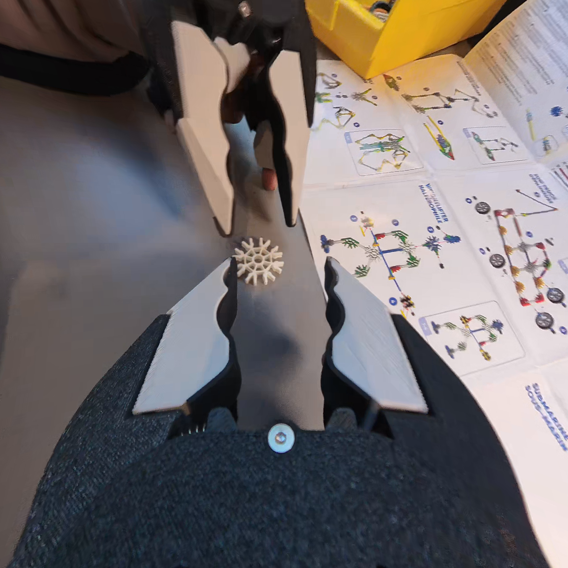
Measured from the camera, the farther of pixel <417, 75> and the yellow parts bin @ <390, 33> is pixel <417, 75>.
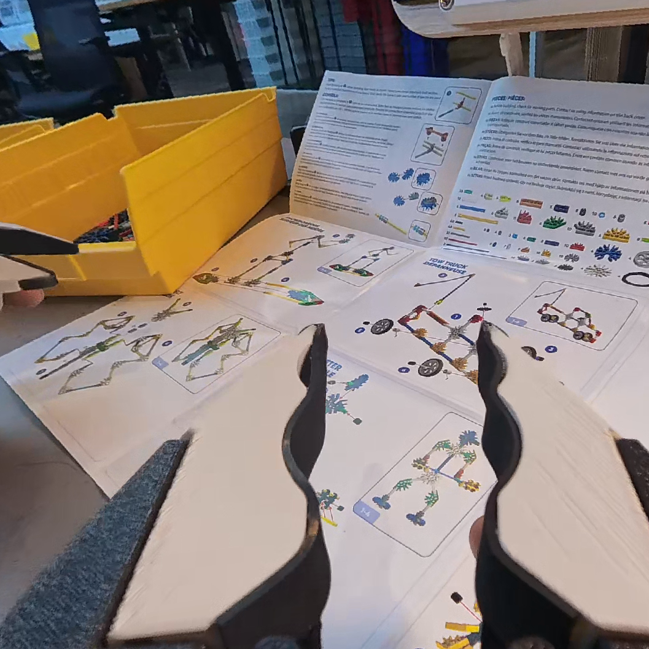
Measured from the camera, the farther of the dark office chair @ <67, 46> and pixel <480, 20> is the dark office chair @ <67, 46>.
